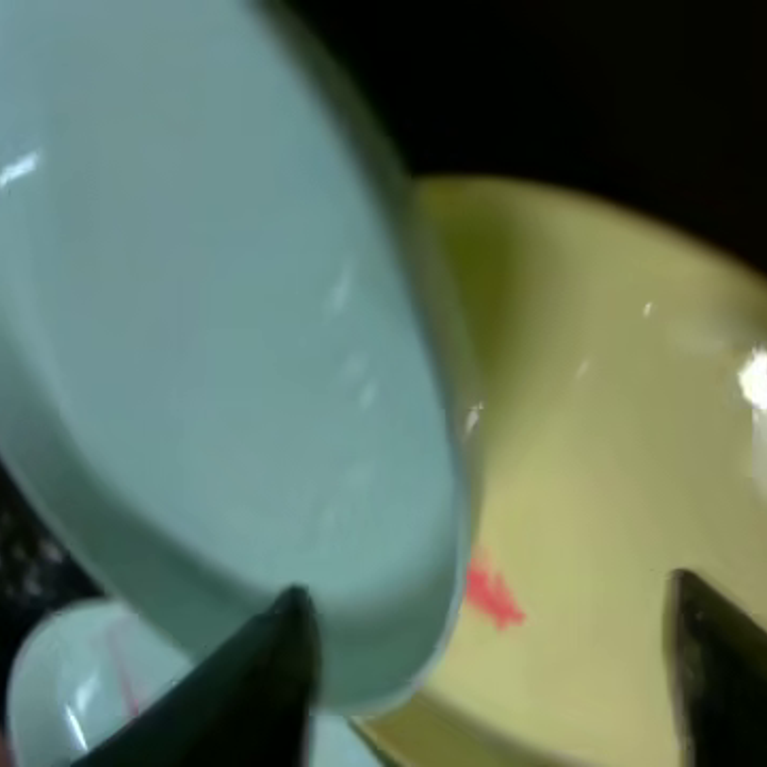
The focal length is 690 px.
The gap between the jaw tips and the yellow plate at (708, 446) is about 2.7 inches.
